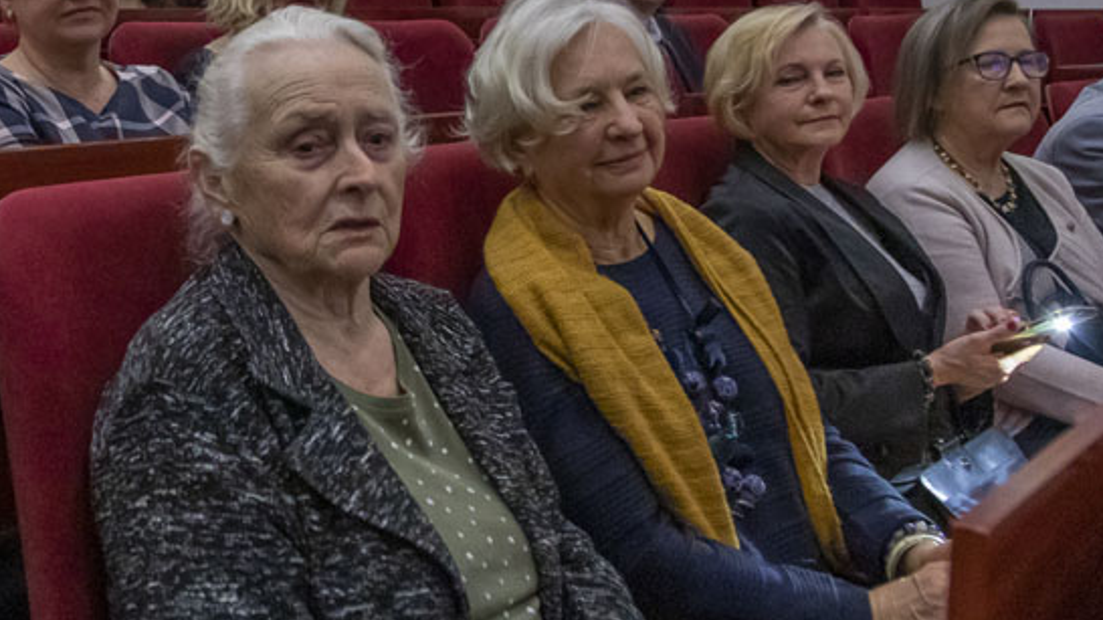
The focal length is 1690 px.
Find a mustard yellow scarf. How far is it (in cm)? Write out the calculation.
Pixel: (643, 374)
Edge pixels: (526, 190), (831, 566)
Size in pixels = √((831 − 526)² + (566 − 190)²) = 484 px
True size ≈ 54.1 cm
Depth = focal length × true size / size in pixels = 1690 × 54.1 / 484 = 188.9 cm
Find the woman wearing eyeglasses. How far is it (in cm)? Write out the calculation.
Pixel: (1009, 213)
Edge pixels: (926, 17), (1087, 408)
Size in pixels = √((1087 − 926)² + (408 − 17)²) = 423 px
True size ≈ 66.0 cm
Depth = focal length × true size / size in pixels = 1690 × 66.0 / 423 = 263.7 cm
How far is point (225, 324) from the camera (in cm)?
160.8
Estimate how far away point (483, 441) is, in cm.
171.8
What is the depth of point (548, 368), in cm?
186.4
